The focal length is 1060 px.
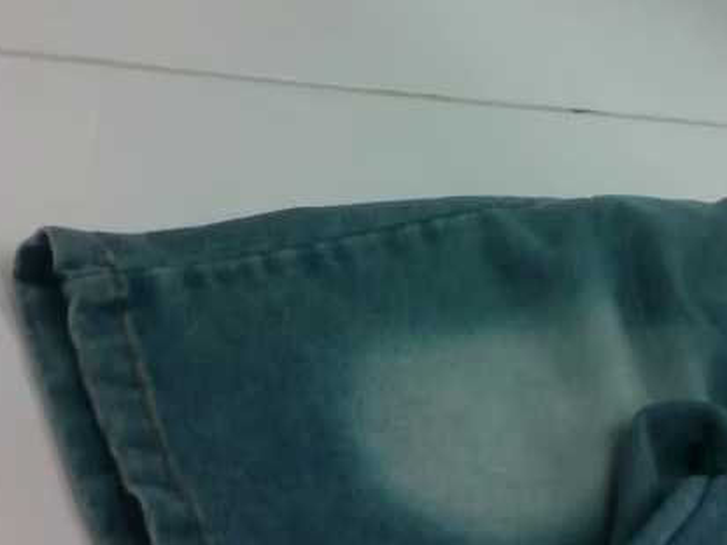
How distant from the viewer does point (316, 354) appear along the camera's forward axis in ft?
1.141

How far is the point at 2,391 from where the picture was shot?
0.289 metres

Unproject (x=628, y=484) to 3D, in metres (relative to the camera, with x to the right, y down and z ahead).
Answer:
(0.085, 0.068, 0.338)

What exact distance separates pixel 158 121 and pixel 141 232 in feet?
0.228

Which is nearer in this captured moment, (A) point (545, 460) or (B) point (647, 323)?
(A) point (545, 460)

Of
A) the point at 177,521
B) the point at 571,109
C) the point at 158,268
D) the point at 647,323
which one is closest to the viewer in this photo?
the point at 177,521

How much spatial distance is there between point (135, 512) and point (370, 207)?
178mm

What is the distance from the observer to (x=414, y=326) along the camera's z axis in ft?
1.245

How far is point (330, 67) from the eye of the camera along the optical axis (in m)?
0.510

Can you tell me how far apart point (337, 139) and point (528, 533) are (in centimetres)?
20.4

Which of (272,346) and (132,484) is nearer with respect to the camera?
(132,484)

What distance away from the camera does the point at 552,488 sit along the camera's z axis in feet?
1.135

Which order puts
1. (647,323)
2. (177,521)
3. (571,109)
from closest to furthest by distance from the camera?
(177,521) → (647,323) → (571,109)

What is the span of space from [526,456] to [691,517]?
5.8 cm

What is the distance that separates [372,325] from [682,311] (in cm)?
14.3

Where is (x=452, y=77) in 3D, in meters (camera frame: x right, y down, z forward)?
(0.047, -0.101, 0.559)

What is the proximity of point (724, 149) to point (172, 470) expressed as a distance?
46.7 cm

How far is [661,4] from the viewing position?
820mm

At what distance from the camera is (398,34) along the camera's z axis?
0.572 metres

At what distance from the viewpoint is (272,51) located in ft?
1.630

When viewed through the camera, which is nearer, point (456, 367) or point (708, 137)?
point (456, 367)

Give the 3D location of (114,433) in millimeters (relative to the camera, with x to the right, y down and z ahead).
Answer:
(-67, 44, 289)

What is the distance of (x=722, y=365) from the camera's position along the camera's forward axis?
42.7cm
